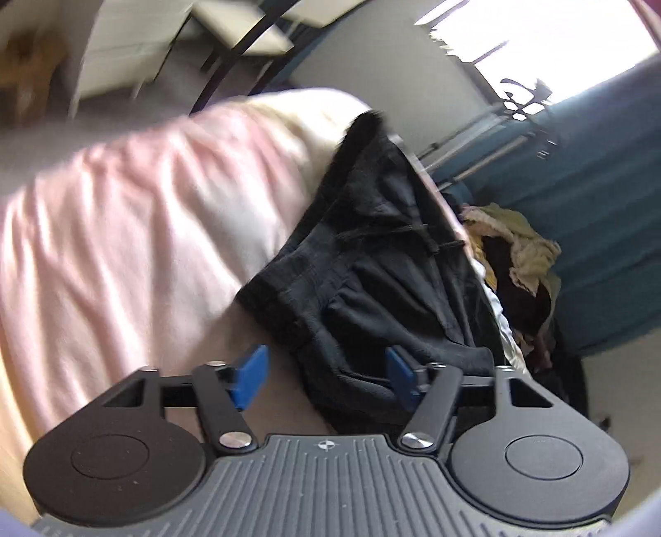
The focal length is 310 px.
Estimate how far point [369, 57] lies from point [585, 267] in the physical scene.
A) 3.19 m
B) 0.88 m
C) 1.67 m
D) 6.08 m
C)
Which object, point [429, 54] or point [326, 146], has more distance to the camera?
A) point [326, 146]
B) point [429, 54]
B)
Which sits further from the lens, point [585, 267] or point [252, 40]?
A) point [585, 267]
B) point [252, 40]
A)
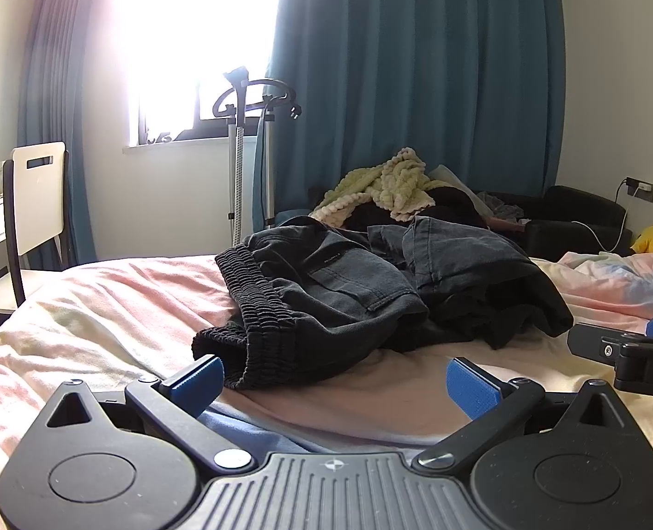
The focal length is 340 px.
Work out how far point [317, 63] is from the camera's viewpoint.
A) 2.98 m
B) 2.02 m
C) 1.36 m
C)
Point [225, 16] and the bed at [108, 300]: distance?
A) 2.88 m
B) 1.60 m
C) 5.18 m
B)
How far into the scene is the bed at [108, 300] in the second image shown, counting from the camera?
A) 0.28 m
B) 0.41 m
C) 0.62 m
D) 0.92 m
B)
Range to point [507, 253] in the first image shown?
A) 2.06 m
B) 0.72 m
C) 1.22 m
C)
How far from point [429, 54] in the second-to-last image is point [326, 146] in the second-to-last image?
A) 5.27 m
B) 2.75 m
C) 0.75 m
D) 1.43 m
D)
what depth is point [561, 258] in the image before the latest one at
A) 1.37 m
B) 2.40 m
A)
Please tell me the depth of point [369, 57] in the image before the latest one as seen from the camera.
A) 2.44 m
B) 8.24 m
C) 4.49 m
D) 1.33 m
D)
